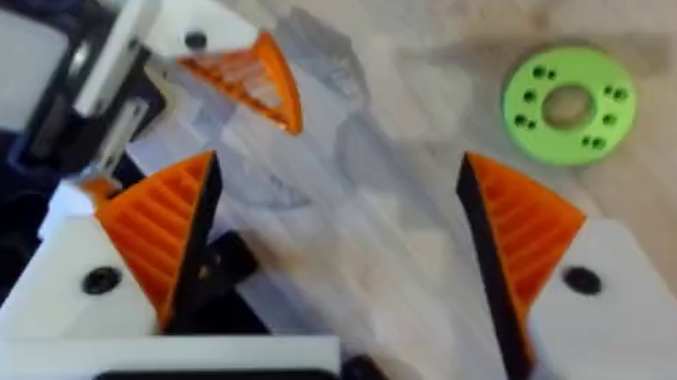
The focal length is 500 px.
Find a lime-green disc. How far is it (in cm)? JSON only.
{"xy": [562, 67], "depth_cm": 36.0}
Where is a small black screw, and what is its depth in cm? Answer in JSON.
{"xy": [582, 280], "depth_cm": 12.2}
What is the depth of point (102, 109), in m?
0.268
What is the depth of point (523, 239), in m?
0.140
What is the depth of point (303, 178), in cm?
44.8
